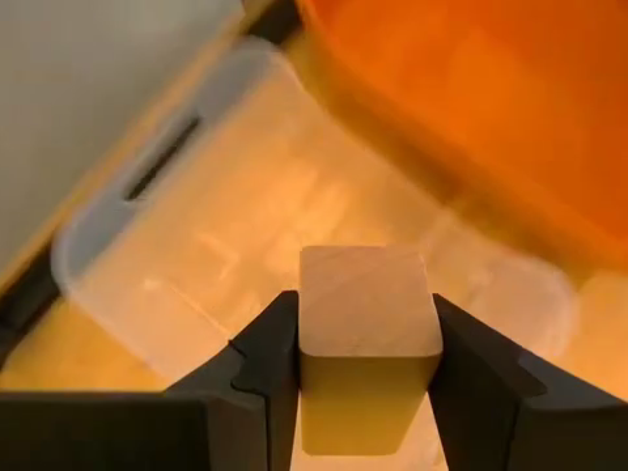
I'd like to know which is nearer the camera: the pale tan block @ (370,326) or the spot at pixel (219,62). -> The pale tan block @ (370,326).
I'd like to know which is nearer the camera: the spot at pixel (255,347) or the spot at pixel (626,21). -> The spot at pixel (255,347).
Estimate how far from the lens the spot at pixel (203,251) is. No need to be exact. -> About 0.26 m.
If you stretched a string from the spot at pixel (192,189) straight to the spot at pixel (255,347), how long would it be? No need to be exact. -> About 0.20 m.
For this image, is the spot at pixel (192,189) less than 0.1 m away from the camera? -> Nope.
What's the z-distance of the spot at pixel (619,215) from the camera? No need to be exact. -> About 0.25 m.
